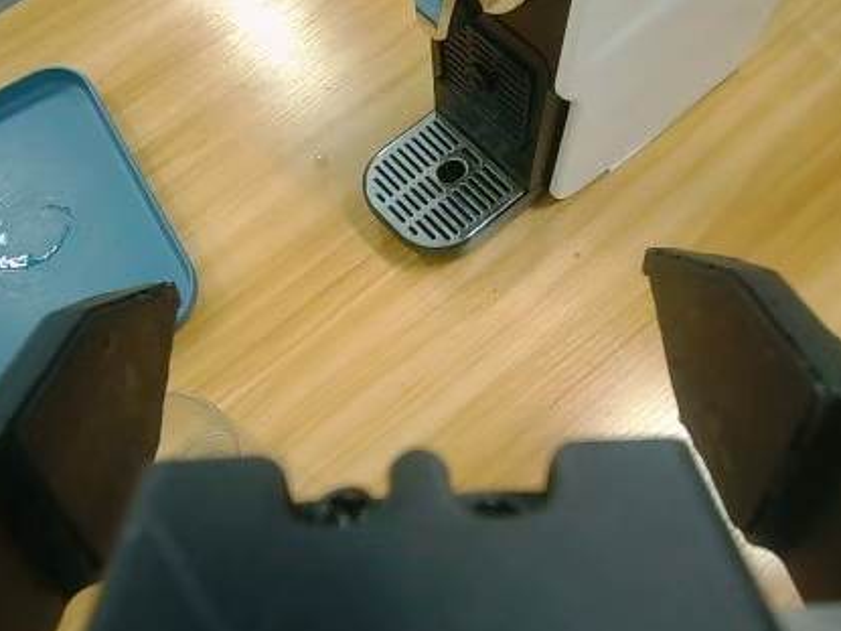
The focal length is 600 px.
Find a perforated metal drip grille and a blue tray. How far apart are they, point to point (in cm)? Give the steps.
Perforated metal drip grille: at (434, 187), depth ~ 36.4 cm
Blue tray: at (17, 212), depth ~ 40.4 cm
Difference in the image plane ~ 28.0 cm
Depth difference = 40.4 - 36.4 = 4.0 cm
Straight-line distance = sqrt(difference in the image plane**2 + depth difference**2) = sqrt(28.0**2 + 4.0**2) = 28.3 cm
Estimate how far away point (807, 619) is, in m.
0.048
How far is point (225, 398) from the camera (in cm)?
35.2
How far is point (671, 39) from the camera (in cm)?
30.0
